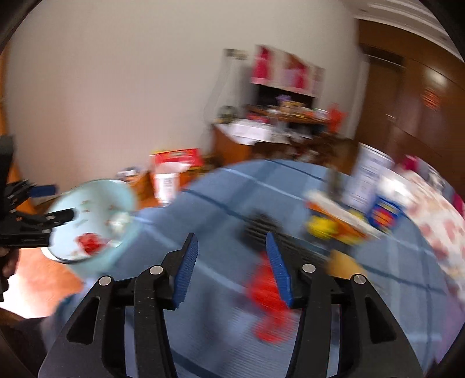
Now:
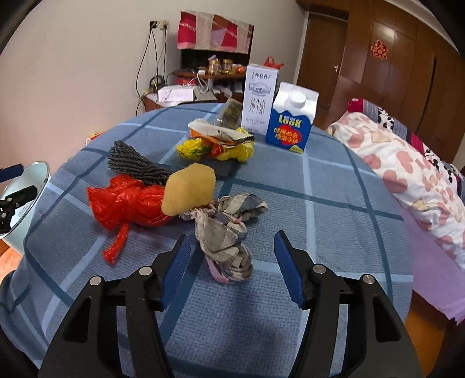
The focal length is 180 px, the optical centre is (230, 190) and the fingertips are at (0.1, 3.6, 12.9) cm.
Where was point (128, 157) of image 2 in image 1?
[272, 231]
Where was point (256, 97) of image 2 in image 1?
[366, 179]
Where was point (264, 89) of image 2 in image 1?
[374, 173]
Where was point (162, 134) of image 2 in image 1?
[279, 197]
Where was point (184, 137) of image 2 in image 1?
[299, 204]
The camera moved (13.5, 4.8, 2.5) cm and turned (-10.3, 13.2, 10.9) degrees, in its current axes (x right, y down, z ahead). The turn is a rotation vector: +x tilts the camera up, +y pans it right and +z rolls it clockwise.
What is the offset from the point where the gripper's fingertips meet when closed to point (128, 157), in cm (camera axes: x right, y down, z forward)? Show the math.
Same point in image 1: (272, 231)
Lens distortion: too large to triangulate
Depth by eye: about 19.9 cm
Right of the camera: about -12.9 cm
Down from the camera: about -4.2 cm
From the fingertips = (right, down, depth) - fingertips = (-12.9, -4.2, 19.9) - (0.1, 3.6, 12.9) = (-13.0, -7.8, 7.0) cm
Is that point where the fingertips would close? no
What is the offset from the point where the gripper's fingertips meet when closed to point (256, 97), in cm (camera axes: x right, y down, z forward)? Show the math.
Same point in image 1: (366, 179)
Lens distortion: too large to triangulate
Depth by eye: about 29.0 cm
Right of the camera: about 4.8 cm
Down from the camera: about -16.7 cm
From the fingertips = (right, down, depth) - fingertips = (4.8, -16.7, 29.0) - (0.1, 3.6, 12.9) = (4.7, -20.3, 16.1) cm
Is that point where the fingertips would close? no
